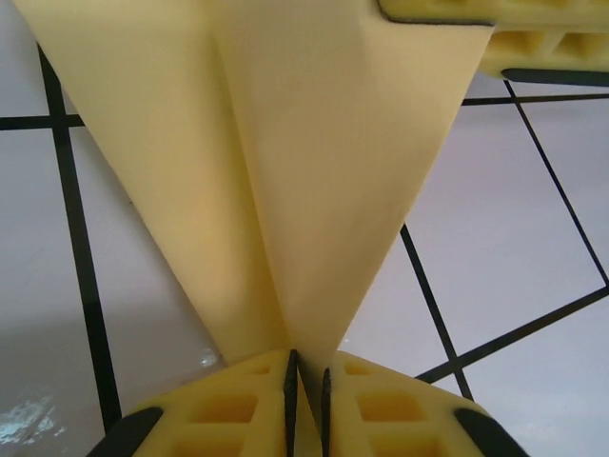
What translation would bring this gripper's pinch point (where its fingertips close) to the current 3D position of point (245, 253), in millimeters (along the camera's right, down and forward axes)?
(-17, -28, 10)

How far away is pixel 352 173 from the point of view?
0.085 meters

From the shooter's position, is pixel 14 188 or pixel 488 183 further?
pixel 488 183

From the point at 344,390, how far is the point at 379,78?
6.3 cm

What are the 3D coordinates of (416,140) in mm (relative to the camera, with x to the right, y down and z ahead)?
(24, -19, 78)

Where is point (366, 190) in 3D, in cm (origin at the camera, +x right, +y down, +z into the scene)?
(1.4, -0.9, 8.4)

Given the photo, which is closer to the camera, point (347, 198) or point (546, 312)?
point (347, 198)

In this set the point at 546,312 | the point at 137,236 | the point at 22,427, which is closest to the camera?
the point at 22,427

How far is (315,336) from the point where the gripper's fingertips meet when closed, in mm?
8

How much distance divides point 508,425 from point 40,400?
13.6 cm

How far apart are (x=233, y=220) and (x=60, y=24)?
0.074 metres

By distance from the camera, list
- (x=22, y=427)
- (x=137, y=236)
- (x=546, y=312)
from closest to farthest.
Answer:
(x=22, y=427) → (x=137, y=236) → (x=546, y=312)

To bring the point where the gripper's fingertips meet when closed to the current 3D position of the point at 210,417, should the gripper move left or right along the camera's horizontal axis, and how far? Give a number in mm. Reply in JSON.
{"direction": "left", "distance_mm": 18}

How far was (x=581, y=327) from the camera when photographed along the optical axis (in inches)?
6.01

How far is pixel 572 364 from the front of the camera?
0.144 m

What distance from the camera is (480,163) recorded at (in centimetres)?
16.3

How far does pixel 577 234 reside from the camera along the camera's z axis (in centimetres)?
17.2

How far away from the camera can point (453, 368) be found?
0.124m

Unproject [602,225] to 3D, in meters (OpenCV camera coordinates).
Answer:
(0.147, -0.003, 0.182)

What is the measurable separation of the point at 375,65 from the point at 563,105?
18.5 cm

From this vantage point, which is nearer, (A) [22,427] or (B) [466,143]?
(A) [22,427]

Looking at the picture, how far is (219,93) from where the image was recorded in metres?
0.110

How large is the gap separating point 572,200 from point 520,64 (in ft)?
0.410

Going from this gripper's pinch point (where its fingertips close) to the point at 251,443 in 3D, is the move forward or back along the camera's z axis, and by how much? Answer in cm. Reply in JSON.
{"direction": "back", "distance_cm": 3.7}

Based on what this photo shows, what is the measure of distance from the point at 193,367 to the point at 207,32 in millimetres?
96

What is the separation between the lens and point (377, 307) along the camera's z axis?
12.1cm

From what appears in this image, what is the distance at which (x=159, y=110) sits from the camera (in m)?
0.106
